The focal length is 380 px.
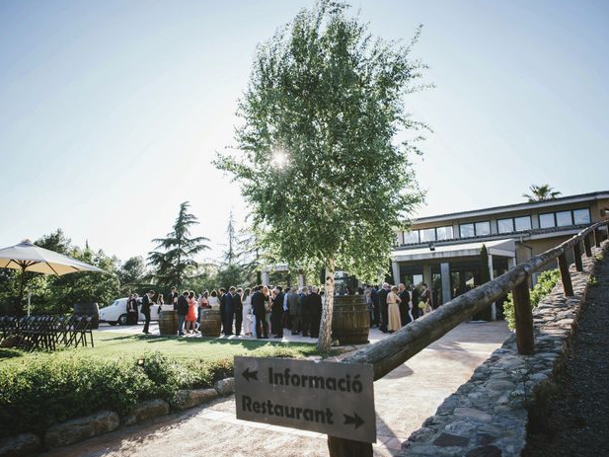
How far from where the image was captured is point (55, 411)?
15.0 ft

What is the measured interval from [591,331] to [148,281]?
1635 inches

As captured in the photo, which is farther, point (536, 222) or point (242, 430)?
point (536, 222)

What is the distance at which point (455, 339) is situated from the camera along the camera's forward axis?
11190 millimetres

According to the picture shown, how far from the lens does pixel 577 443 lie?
2529mm

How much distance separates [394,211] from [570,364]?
5838mm

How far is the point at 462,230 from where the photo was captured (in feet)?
90.6

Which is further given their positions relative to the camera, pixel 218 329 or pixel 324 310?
pixel 218 329

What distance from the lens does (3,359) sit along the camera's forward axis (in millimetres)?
8244

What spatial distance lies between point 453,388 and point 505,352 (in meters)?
1.69

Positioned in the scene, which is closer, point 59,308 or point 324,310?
point 324,310

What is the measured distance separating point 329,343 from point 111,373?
5738mm

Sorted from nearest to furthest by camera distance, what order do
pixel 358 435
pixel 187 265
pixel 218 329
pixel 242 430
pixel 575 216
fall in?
pixel 358 435 → pixel 242 430 → pixel 218 329 → pixel 575 216 → pixel 187 265

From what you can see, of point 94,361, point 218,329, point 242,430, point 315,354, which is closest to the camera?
point 242,430

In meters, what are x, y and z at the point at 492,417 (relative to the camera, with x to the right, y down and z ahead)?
(1.39, 1.39, 2.81)

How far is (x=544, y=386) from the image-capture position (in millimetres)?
3066

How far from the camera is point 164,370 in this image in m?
5.89

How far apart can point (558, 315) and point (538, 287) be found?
189 inches

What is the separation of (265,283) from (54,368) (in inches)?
886

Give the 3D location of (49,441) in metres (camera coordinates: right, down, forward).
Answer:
(-2.92, 2.44, 4.33)

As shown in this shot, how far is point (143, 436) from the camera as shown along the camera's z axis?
4.62 metres

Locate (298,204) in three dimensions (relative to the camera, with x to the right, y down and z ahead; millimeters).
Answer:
(-148, -590, 9332)

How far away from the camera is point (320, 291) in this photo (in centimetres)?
1560
